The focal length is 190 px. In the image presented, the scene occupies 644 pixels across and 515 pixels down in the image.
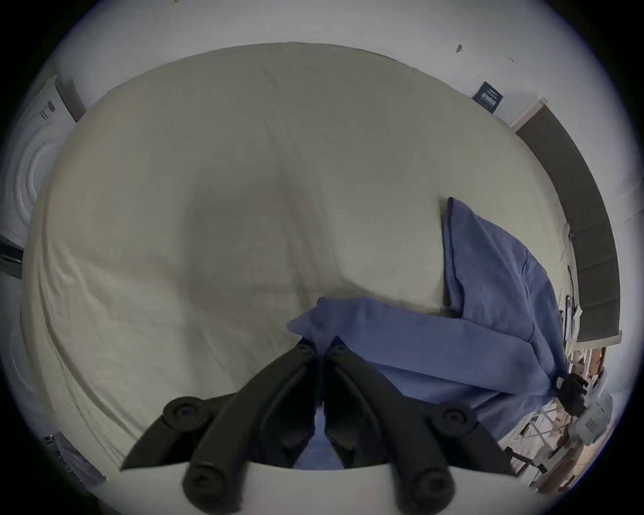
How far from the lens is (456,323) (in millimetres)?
144

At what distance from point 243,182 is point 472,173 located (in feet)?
1.093

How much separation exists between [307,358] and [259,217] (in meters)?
0.113

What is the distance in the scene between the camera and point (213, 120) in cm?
16.8

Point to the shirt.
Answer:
(418, 334)

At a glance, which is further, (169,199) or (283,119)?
(283,119)

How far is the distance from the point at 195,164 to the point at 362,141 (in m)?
0.185

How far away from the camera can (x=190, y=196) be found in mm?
141

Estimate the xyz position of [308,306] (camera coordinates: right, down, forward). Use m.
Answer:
(-0.010, 0.036, 0.138)

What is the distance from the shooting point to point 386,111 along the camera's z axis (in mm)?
224

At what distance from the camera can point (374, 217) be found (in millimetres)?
167

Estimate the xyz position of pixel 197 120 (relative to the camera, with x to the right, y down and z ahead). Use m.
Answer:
(-0.160, -0.177, 0.165)

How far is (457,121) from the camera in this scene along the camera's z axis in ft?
0.924

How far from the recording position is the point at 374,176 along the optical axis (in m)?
0.180

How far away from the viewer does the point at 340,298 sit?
0.143 m

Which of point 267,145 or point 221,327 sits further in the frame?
point 267,145

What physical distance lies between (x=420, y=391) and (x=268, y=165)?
0.253 m

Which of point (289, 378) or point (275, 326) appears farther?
point (275, 326)

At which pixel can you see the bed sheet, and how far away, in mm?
(209, 208), 142 mm
